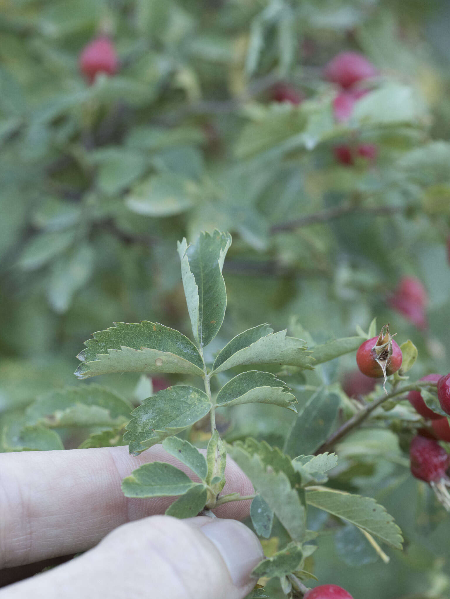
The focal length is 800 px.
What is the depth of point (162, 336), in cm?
18.1
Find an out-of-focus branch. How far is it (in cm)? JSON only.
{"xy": [335, 215], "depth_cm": 33.6}
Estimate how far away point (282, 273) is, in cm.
36.4
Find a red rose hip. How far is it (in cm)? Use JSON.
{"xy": [379, 356], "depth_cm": 17.6}
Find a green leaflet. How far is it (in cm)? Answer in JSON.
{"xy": [139, 352], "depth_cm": 17.0}
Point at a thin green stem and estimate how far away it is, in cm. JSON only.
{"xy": [366, 414], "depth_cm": 19.3}
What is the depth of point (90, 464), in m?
0.209
